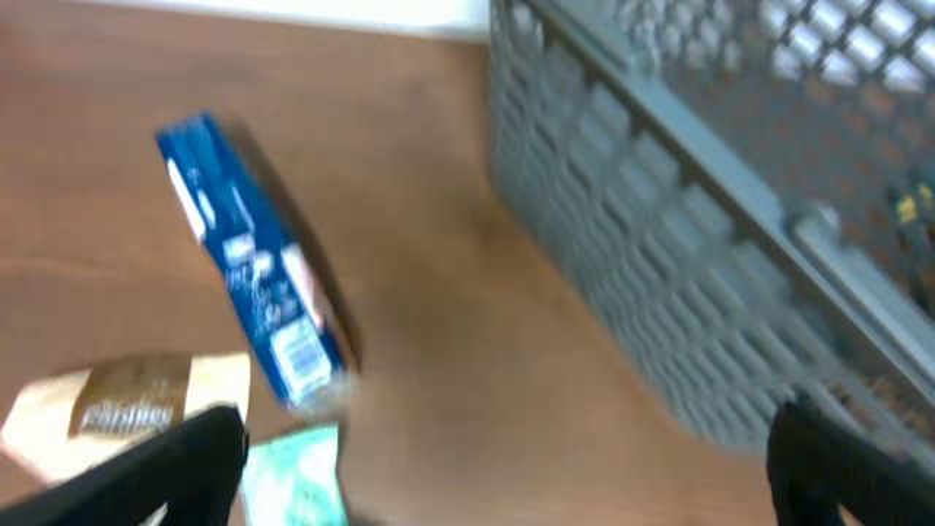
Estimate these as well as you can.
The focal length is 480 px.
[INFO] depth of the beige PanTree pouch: 33.7 cm
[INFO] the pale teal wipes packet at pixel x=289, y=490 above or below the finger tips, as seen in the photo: below
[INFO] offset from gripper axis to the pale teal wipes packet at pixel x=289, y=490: left 12.8 cm, down 21.9 cm
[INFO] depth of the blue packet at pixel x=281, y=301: 35.9 cm
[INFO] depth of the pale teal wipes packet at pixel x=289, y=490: 33.5 cm
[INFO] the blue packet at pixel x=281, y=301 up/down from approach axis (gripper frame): down 11.1 cm
